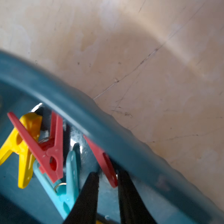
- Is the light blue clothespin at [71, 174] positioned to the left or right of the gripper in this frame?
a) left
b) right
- a) left
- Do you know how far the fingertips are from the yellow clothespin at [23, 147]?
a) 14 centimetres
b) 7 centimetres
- b) 7 centimetres
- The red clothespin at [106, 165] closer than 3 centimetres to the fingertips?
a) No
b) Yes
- b) Yes
